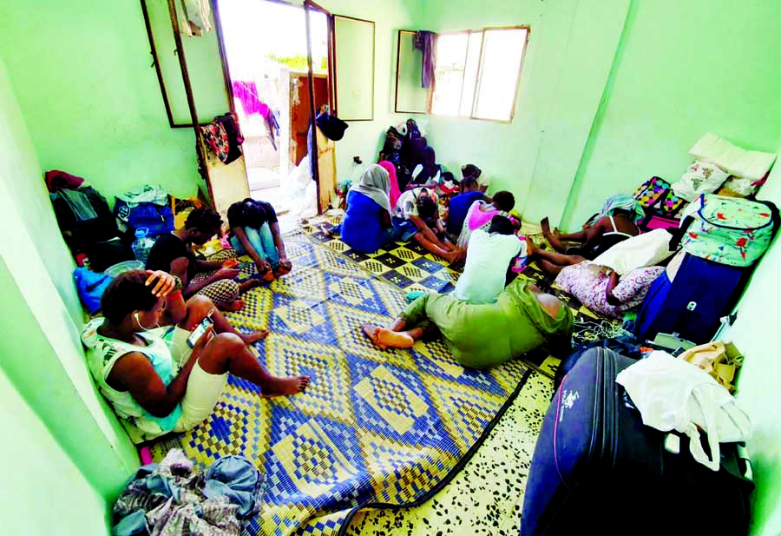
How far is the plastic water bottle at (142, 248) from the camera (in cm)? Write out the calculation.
Edges: (148, 228), (135, 259)
Actual span ≈ 26.0 cm
Span in pixels = √((148 - 135)² + (259 - 228)²) = 34 px
Focal length ≈ 320 px
Depth = focal length × actual span / span in pixels = 320 × 26.0 / 34 = 244.7 cm
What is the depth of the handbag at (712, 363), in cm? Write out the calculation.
Edges: (682, 352), (735, 390)
Actual span ≈ 26.0 cm
Span in pixels = √((735 - 682)² + (390 - 352)²) = 65 px
Depth = focal length × actual span / span in pixels = 320 × 26.0 / 65 = 128.0 cm
